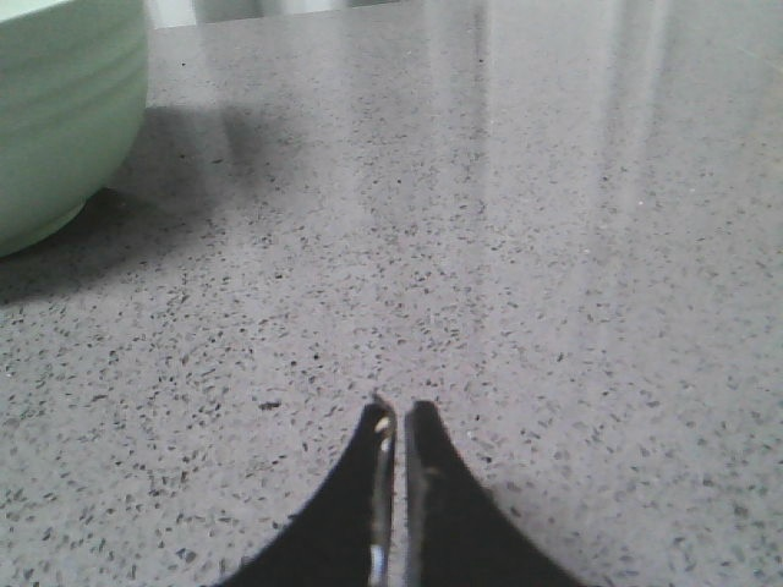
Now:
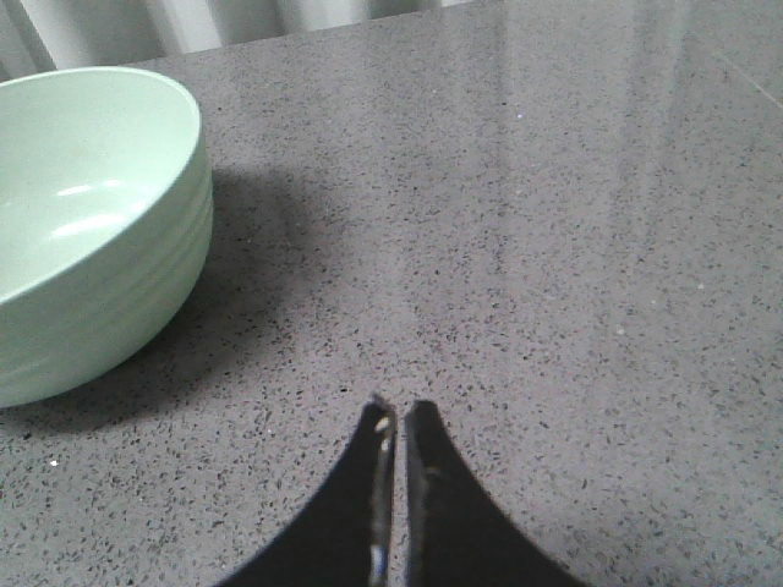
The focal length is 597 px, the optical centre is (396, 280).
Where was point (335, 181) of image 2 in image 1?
[296, 114]
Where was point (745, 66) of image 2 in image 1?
[727, 35]
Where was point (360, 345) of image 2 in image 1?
[304, 239]
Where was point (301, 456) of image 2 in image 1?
[217, 334]
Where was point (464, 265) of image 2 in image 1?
[429, 176]
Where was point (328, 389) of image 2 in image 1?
[261, 276]
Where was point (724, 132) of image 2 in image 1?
[709, 78]
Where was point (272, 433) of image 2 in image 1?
[186, 314]
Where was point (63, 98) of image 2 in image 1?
out of view
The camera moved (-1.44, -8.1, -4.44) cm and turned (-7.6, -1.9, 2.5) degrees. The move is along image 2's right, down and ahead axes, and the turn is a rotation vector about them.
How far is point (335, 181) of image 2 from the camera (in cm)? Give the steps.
Match in image 1: (296, 114)
Lens distortion: small
Without the rotation = (296, 114) rotated by (7.6, 1.9, -2.5) degrees = (303, 30)
Shift in y = 30 - 181 = -151 px
Pixels from centre = 30 - 280 = -250 px
Depth = (focal length × move down - pixels from centre × move ahead) / shift = (597 × (-8.1) - (-250) × (-4.44)) / (-151) = (-4835.7 - 1110) / (-151) = -5945.7 / (-151) = 39.4 cm
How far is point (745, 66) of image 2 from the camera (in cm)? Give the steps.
Match in image 1: (727, 35)
Lens distortion: small
Without the rotation = (727, 35) rotated by (7.6, 1.9, -2.5) degrees = (764, -86)
Shift in y = -86 - 66 = -152 px
Pixels from centre = -86 - 280 = -366 px
Depth = (focal length × move down - pixels from centre × move ahead) / shift = (597 × (-8.1) - (-366) × (-4.44)) / (-152) = (-4835.7 - 1625.04) / (-152) = -6460.74 / (-152) = 42.5 cm
